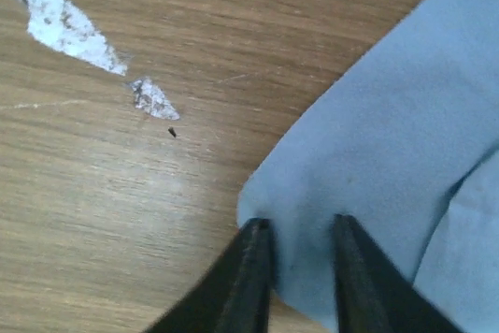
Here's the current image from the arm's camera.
Q1. How far do the fingertips need to slide left or right to match up with the light blue cloth located at column 491, row 64? No need to be exact.
A1. Right 4cm

Q2. How far ahead of your fingertips is the light blue cloth located at column 491, row 64, counting only the way the gripper faces? No need to be exact.
A2. About 1cm

Q3. Q: Based on the wrist camera image, which vertical direction must the end effector shift to point directly at the light blue cloth located at column 491, row 64?
A3. Up

